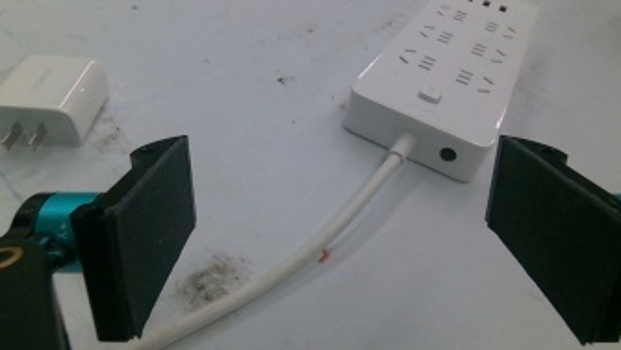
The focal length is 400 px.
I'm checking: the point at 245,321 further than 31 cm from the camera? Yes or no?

no

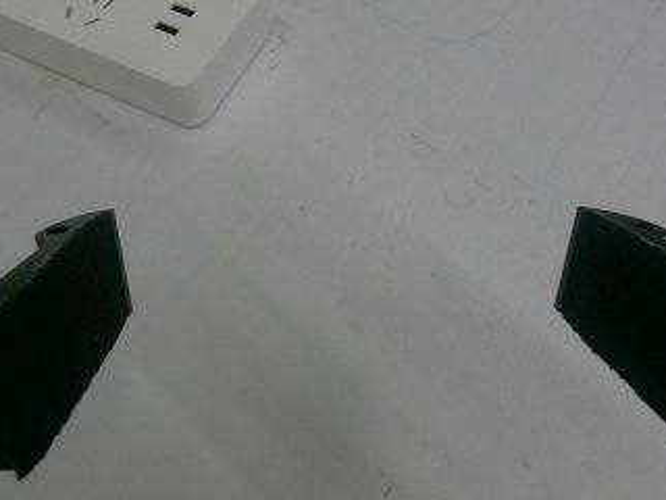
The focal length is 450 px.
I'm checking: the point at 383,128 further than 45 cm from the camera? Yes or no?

no

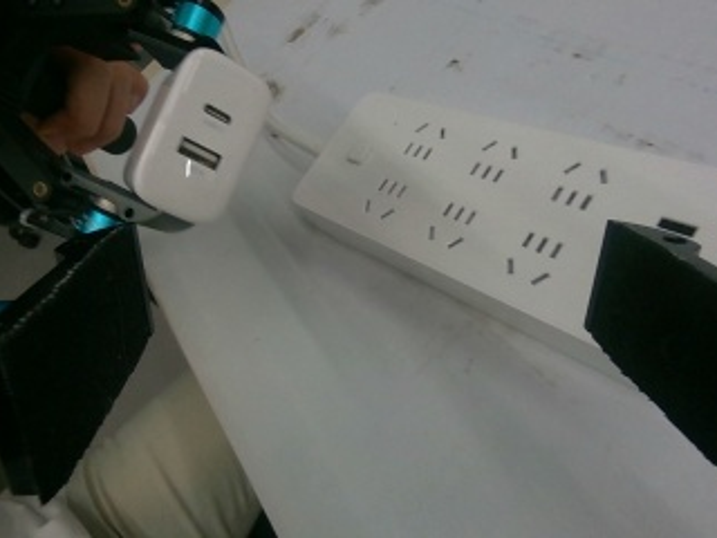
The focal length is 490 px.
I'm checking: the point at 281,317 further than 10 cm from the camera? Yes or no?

yes

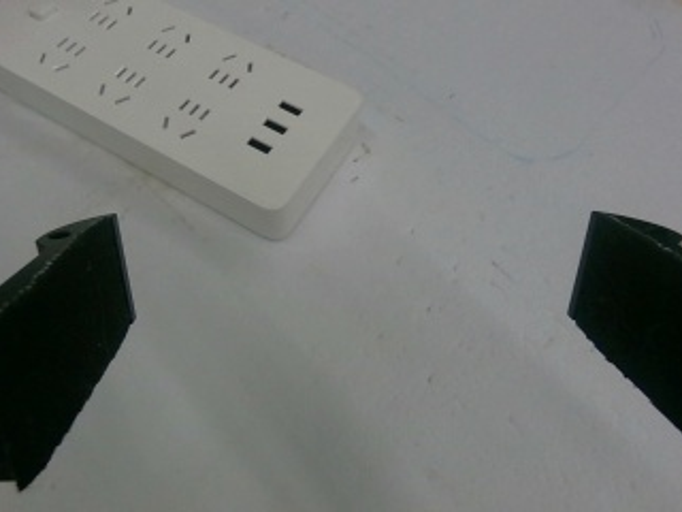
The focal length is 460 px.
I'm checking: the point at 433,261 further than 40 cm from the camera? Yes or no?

no

